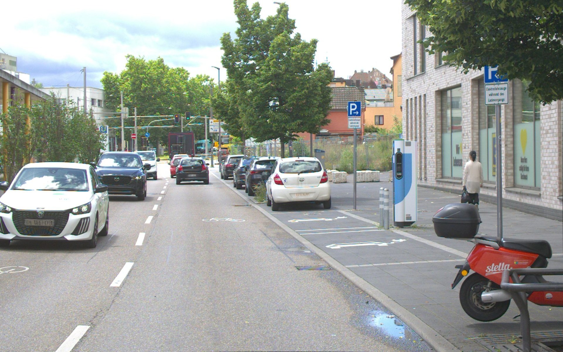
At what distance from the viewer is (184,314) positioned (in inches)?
401

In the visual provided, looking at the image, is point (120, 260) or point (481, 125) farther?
point (481, 125)

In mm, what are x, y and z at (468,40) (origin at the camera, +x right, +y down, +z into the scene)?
(1484, -1031, 7881)

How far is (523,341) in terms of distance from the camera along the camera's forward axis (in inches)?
329

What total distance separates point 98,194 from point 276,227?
5.89 meters

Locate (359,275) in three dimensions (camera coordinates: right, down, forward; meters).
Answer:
(1.06, 1.37, 13.46)

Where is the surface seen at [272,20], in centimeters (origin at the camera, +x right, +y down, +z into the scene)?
(-23, -517, 3434)

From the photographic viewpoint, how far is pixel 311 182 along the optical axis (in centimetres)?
2813

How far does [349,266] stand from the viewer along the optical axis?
14589 mm

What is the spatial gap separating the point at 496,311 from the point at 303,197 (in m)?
19.1

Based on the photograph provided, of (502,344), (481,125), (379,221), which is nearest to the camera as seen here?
(502,344)

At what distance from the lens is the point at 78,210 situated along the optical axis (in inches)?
665

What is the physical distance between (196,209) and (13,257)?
1377 centimetres

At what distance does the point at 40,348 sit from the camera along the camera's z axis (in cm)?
833

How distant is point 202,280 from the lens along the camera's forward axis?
1307 centimetres

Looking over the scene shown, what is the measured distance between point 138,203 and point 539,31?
83.3 ft

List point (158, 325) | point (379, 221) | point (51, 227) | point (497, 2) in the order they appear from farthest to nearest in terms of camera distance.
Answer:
1. point (379, 221)
2. point (51, 227)
3. point (158, 325)
4. point (497, 2)

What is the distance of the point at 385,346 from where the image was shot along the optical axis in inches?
340

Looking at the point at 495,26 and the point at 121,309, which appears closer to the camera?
the point at 495,26

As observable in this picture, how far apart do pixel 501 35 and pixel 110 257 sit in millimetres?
9835

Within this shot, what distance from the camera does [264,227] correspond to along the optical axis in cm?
2251

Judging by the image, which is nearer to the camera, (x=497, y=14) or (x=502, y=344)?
(x=497, y=14)

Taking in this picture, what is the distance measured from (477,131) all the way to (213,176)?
21793 millimetres
